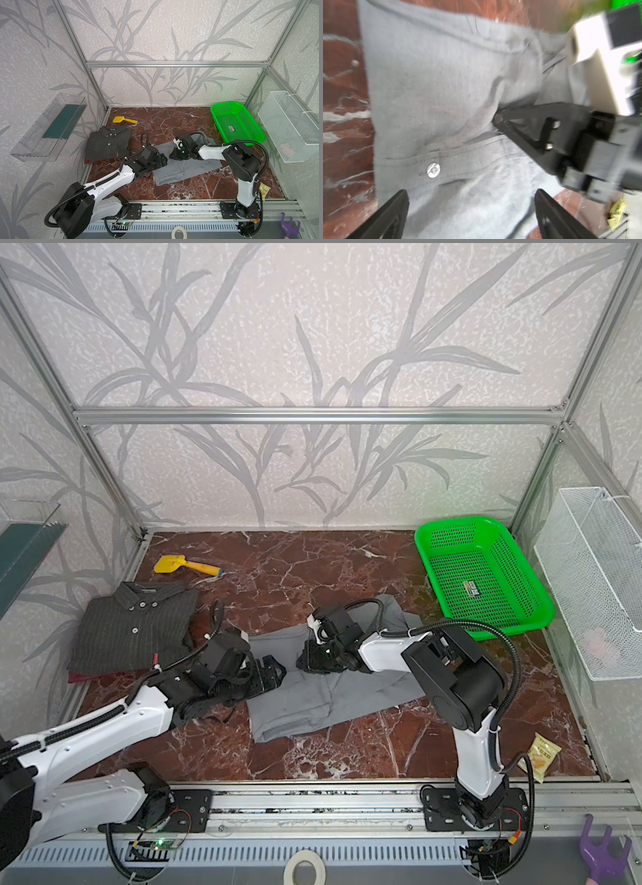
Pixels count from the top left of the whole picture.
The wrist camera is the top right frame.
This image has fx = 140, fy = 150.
Need the farther of point (623, 157) and the button at (433, 170) from the camera.
=> button at (433, 170)
How far away does point (394, 109) sit from the point where this was shot, in m? Number only.
=> 0.116
Point (383, 152) closer than 0.08m to the lens?
=> no
Let me know the depth of point (611, 27). Use m. Number only.
=> 0.121
How far do you reckon the button at (433, 170) is from point (394, 109), in m? Number only.
=> 0.065
Depth-wise, point (608, 198) or point (446, 28): which comes first?
=> point (608, 198)
Is distance camera to point (412, 201) smaller than 0.3m?
=> yes
Work out how far point (608, 198) is from point (383, 152). Use m. Number only.
=> 0.181
